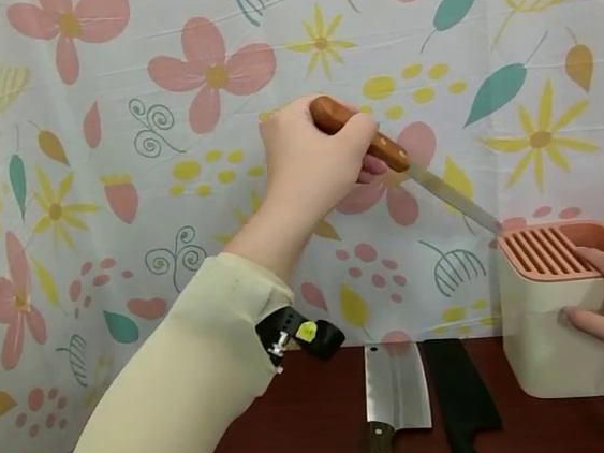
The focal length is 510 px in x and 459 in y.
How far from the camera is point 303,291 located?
2.432 feet

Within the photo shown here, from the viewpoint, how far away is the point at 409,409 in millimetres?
652

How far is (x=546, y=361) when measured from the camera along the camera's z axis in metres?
0.614

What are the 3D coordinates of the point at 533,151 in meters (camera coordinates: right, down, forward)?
(0.272, -0.098, 0.611)

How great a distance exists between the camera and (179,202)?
2.223ft

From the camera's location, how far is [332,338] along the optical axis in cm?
38.3

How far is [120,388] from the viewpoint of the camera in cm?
32.5

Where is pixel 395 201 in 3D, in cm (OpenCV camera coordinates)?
(11.9, -3.5, 65.5)

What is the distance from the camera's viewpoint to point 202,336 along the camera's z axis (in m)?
0.328

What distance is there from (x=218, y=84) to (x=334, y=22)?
155mm

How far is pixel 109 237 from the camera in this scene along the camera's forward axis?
0.732 metres

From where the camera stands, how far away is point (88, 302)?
29.31 inches

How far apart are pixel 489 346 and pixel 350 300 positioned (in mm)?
213

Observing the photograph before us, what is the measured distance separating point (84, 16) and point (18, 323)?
380 mm

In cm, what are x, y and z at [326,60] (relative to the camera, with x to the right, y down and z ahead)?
(2.7, -20.3, 56.1)

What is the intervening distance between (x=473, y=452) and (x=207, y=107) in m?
0.534
